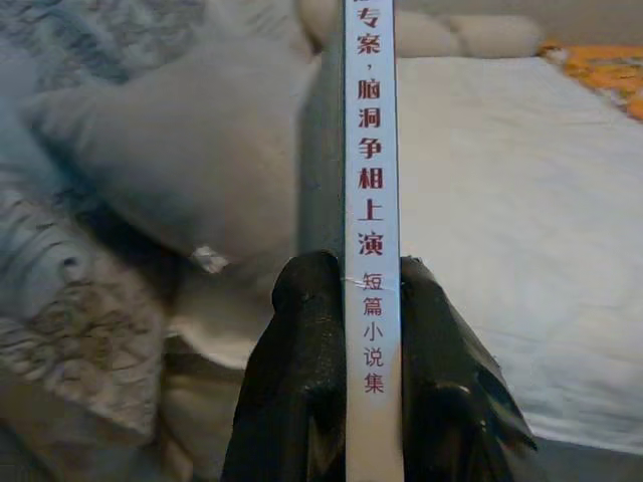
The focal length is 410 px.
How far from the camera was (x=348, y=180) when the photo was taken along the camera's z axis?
0.243 feet

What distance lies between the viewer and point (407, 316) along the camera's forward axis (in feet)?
0.234

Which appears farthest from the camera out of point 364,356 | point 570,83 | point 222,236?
point 570,83

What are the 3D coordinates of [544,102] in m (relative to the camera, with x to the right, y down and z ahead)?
(0.511, -0.325, 0.950)

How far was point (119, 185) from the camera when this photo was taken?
33.3cm

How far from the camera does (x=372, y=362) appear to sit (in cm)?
6.8

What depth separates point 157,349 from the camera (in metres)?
0.396

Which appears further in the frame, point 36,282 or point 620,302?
point 620,302

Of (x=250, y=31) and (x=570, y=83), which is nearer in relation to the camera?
(x=250, y=31)

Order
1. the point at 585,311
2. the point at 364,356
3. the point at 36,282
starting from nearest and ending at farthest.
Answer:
1. the point at 364,356
2. the point at 36,282
3. the point at 585,311

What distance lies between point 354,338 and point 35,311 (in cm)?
30.4

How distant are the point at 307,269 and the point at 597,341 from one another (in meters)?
0.474

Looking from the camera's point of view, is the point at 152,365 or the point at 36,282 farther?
the point at 152,365

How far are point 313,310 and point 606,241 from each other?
60.6 centimetres

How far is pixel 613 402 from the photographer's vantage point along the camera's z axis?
429 mm

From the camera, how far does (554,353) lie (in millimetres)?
430

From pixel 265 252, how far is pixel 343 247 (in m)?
0.302

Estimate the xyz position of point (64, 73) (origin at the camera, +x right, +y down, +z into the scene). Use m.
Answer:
(-0.231, -0.149, 0.359)

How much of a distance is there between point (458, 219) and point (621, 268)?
0.667ft

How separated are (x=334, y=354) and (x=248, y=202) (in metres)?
0.312

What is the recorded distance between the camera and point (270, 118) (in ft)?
1.362

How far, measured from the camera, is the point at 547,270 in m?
0.496

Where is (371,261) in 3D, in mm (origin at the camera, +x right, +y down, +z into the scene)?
(8, 3, 71)
